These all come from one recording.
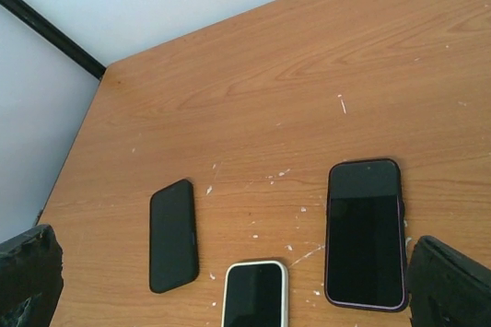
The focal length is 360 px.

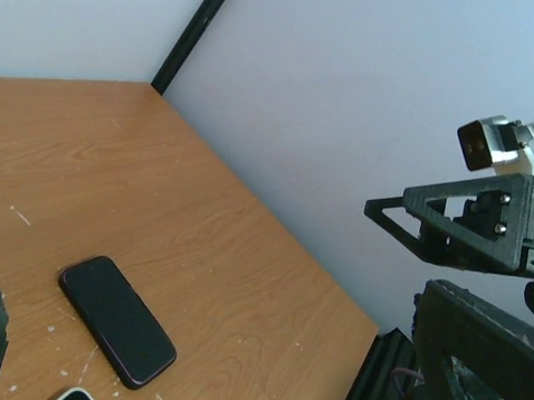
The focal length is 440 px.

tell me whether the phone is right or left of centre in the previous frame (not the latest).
right
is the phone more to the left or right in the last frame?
left
